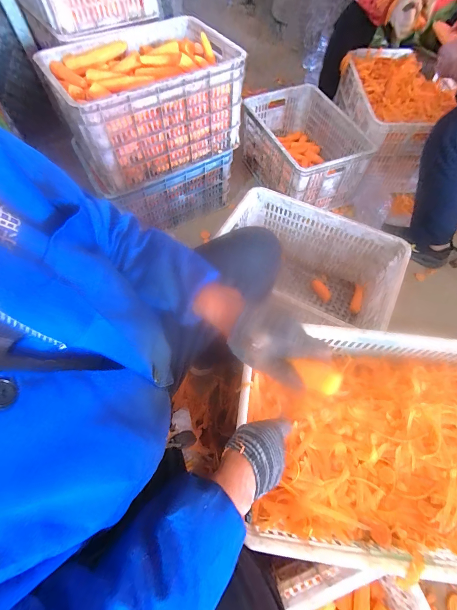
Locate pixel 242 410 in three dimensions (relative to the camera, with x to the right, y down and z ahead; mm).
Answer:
(29, 216, 569)

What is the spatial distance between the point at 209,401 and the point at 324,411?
1.180ft

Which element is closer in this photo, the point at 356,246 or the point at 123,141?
the point at 123,141

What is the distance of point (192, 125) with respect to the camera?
0.885 meters

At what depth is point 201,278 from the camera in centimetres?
38.4

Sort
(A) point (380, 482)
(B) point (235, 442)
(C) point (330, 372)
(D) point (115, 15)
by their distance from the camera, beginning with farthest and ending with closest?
(D) point (115, 15), (A) point (380, 482), (B) point (235, 442), (C) point (330, 372)

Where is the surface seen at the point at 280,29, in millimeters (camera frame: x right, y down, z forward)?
(368, -1932, 1943)

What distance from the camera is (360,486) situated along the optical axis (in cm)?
56.7

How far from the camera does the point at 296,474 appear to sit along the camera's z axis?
55.8 centimetres

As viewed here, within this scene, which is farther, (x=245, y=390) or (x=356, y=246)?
(x=356, y=246)

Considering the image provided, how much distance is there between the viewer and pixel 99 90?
2.502 feet

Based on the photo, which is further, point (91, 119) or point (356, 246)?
point (356, 246)

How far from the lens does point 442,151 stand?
2.637ft

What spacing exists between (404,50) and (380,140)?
595 mm

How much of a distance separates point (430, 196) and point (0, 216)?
1165mm

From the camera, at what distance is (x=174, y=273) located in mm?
381

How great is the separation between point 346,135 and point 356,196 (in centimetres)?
25.5

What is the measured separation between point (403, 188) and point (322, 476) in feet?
4.338

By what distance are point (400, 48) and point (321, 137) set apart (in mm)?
527

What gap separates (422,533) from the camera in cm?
53.3

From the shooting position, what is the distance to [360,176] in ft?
3.798

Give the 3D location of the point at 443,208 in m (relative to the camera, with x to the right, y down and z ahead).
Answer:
(0.729, -0.327, 0.940)

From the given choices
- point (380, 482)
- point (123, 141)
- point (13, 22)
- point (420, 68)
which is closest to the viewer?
point (380, 482)
